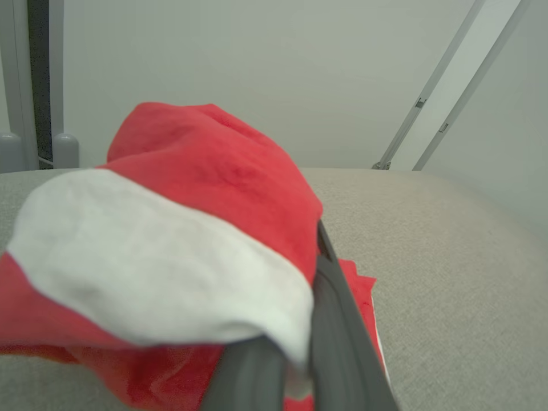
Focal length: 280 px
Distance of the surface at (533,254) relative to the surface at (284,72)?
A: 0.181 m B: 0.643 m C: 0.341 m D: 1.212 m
B
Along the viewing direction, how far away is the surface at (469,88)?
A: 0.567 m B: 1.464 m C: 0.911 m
C
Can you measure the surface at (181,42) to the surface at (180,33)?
0.015 m
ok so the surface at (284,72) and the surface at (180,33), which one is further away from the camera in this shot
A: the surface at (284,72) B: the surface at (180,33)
A
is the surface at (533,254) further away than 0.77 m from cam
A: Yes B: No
B
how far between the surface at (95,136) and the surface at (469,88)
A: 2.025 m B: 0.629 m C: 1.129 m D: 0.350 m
C
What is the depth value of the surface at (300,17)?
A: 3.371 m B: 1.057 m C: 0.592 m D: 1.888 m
C
